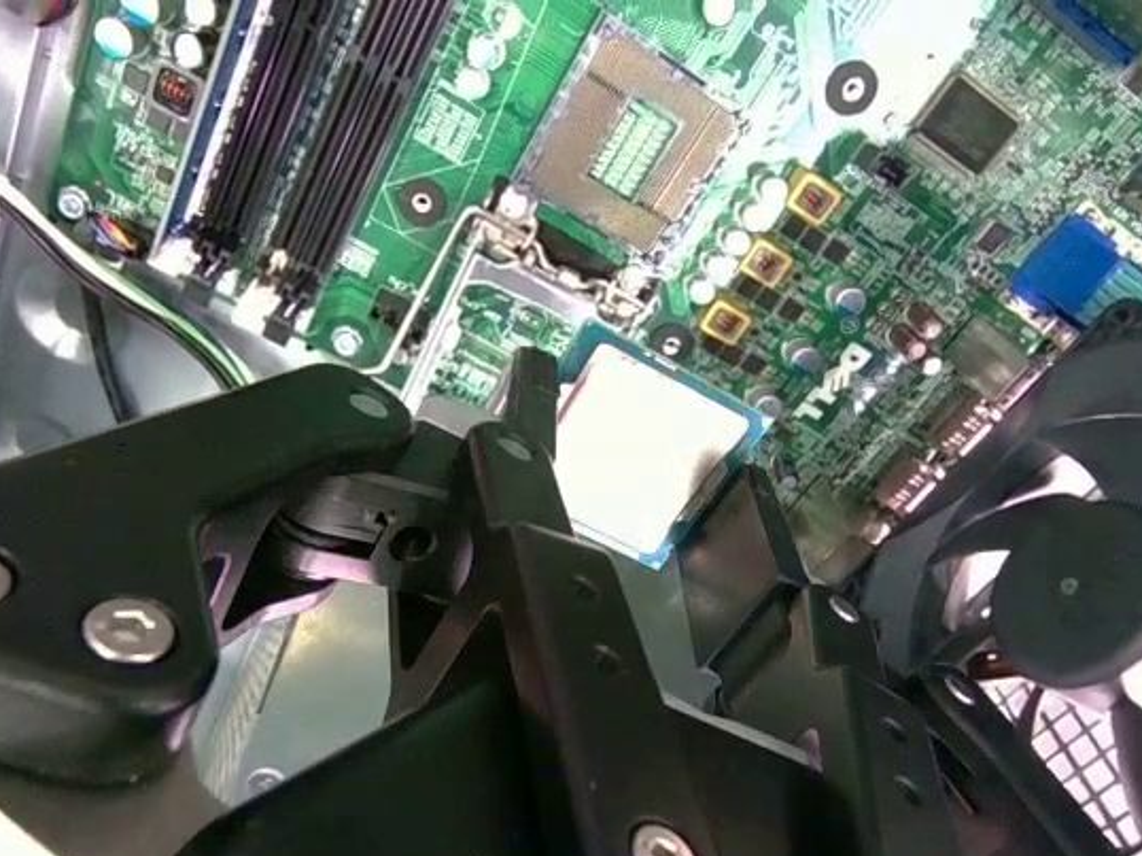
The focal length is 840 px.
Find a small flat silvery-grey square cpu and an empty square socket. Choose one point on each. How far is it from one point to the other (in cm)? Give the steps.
Small flat silvery-grey square cpu: pixel (656, 434), depth ≈ 14.9 cm
Empty square socket: pixel (633, 137), depth ≈ 20.0 cm
Offset across the image ≈ 7.5 cm
Depth offset = 20.0 - 14.9 = 5.1 cm
Distance = sqrt(offset across the image^2 + depth offset^2) = sqrt(7.5^2 + 5.1^2) = 9.1 cm
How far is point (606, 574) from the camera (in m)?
0.091
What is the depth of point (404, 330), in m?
0.212
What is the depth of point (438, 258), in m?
0.210
